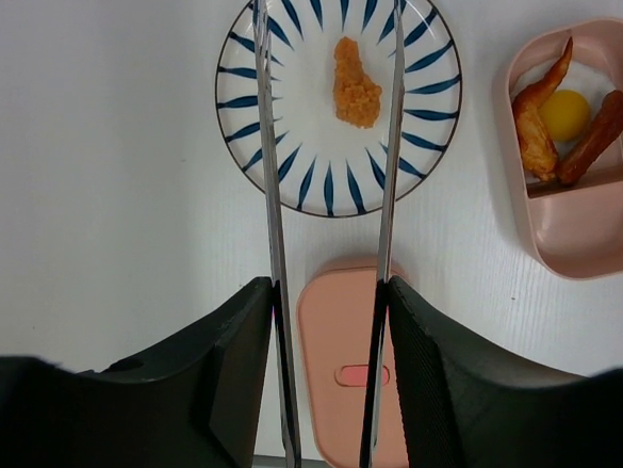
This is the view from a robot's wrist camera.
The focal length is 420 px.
Of the surface at 51,35 and the surface at 348,109, the shallower in depth is the surface at 348,109.
Of the surface at 147,187 and the surface at 528,197, the more distant from the viewpoint is the surface at 147,187.
The camera sees the surface at 511,305 at a depth of 36.9 centimeters.
Relative to the camera, the surface at 461,25 sits at a depth of 33.0 centimeters.
The depth of the surface at 556,257 is 34.7 centimeters.
